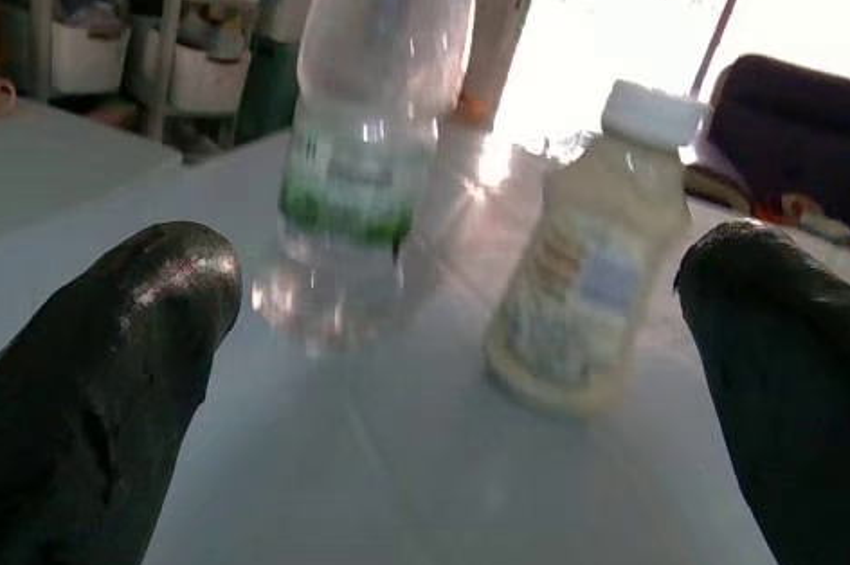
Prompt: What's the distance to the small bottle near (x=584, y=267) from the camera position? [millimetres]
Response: 266mm

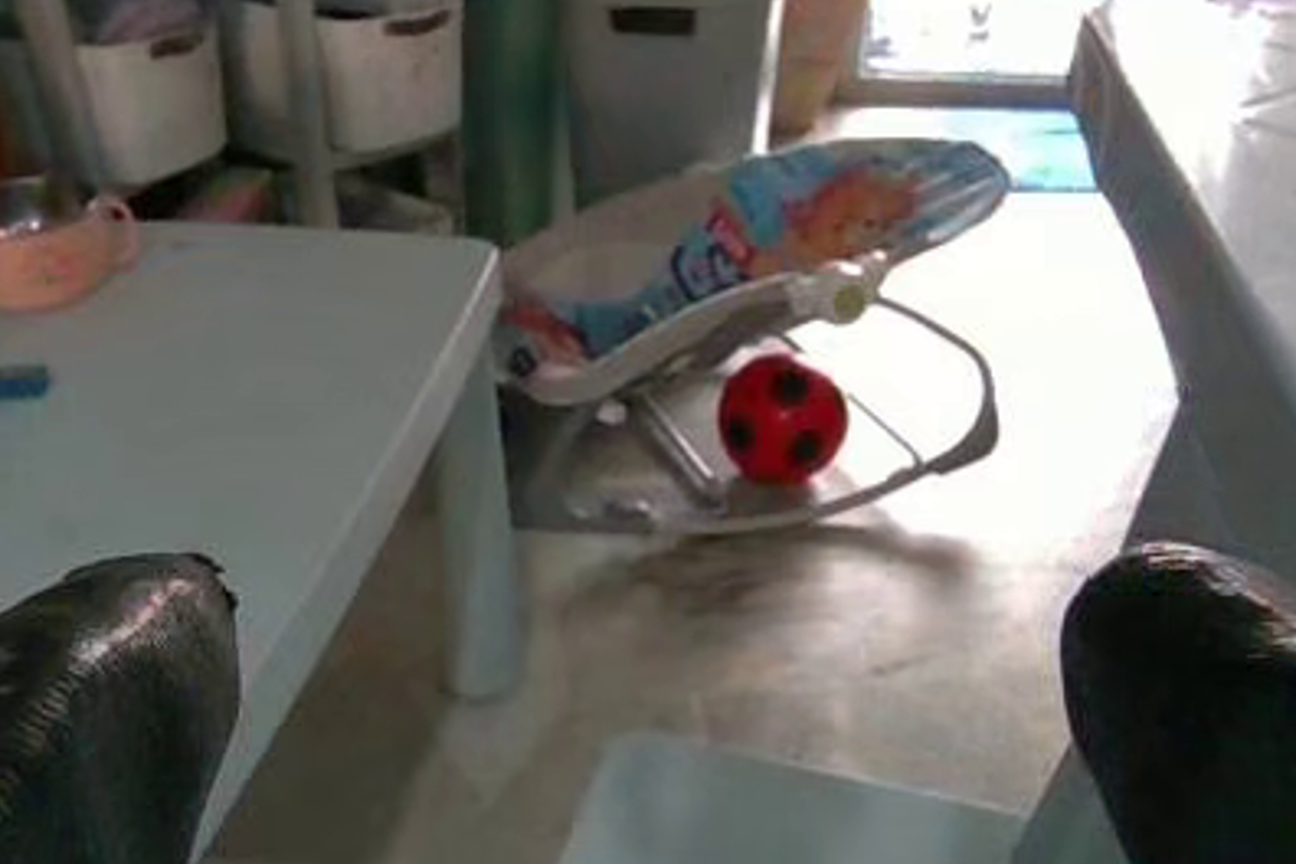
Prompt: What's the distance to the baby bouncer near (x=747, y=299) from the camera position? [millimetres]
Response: 1343mm

